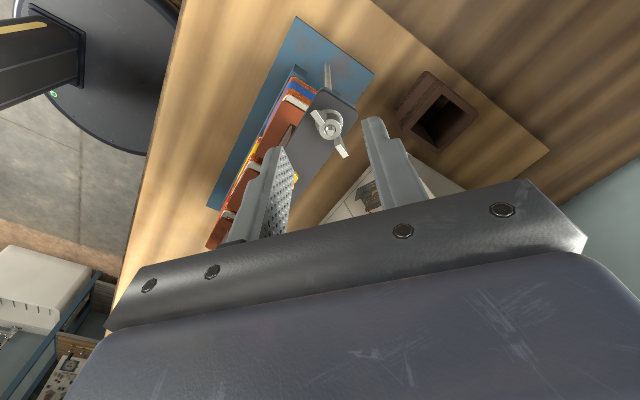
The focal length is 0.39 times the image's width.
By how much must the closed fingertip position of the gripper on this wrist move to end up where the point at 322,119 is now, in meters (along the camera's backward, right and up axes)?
(0.001, -0.002, 0.016)

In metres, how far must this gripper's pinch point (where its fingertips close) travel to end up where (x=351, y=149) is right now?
0.215

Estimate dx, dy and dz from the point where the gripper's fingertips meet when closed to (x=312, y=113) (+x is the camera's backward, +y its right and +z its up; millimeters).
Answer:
(3, -7, 19)

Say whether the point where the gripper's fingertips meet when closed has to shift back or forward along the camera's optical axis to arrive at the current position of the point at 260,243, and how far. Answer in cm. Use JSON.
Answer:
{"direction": "back", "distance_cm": 7.9}

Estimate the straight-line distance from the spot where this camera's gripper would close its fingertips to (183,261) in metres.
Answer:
0.098

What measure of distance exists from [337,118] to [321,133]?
0.013m

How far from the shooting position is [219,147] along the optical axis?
0.361 m

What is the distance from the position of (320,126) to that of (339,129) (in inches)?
0.59

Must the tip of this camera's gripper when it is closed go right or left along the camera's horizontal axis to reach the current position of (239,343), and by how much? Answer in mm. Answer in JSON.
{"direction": "left", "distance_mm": 19}

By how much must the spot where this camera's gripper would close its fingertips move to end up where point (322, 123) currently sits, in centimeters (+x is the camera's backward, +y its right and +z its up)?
(-0.1, -0.2, 1.4)

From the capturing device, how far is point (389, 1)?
27.0cm

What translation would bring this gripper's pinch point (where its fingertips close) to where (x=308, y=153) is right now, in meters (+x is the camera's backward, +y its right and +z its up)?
(-0.036, -0.011, 0.003)

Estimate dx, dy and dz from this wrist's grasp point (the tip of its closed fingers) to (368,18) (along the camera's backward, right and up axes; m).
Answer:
(-0.114, 0.045, 0.152)

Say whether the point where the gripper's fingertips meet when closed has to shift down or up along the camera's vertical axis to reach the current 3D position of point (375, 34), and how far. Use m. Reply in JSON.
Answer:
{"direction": "up", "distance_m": 0.141}

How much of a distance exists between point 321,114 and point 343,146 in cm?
2.4

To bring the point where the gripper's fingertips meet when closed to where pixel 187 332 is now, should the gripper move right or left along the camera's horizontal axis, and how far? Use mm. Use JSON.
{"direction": "left", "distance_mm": 32}

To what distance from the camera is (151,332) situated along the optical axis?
0.062 m

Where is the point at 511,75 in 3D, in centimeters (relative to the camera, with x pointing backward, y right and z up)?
(-31.3, 22.5, 14.6)

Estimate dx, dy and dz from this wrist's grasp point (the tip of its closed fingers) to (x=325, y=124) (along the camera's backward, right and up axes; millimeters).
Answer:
(-9, 0, 16)

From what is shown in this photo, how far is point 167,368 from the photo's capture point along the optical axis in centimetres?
5.4
